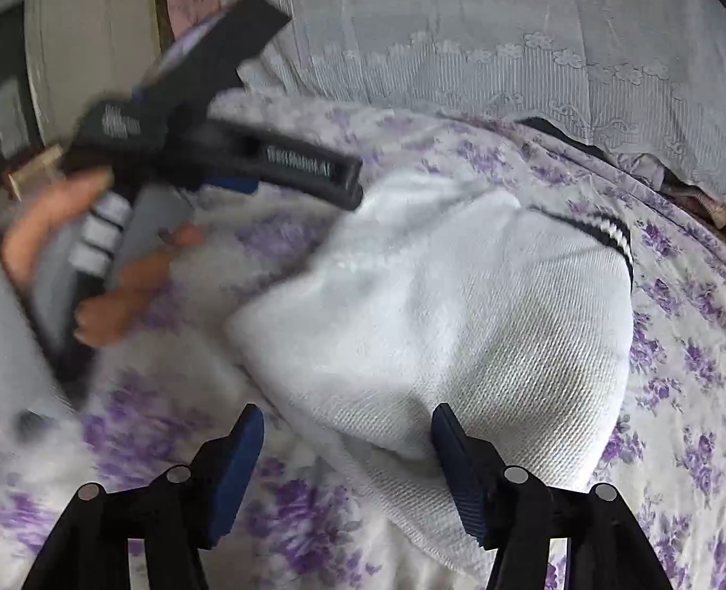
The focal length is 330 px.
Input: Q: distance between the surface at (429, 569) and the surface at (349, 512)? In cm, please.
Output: The vector from the surface at (429, 569) to the surface at (349, 512) has a length of 4 centimeters.
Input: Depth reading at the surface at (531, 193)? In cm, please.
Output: The camera sees the surface at (531, 193) at a depth of 33 centimeters.
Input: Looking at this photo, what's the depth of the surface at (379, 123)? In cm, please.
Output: Looking through the camera, the surface at (379, 123) is about 46 centimeters away.
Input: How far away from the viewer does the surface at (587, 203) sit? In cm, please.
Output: The z-distance from the camera to the surface at (587, 203) is 31 centimeters.
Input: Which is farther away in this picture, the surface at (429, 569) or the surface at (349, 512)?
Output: Comparing how far the surface at (429, 569) and the surface at (349, 512) are from the camera, the farther is the surface at (349, 512).
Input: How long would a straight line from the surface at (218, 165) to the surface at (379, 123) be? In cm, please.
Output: As the crow flies, the surface at (218, 165) to the surface at (379, 123) is 42 centimeters.
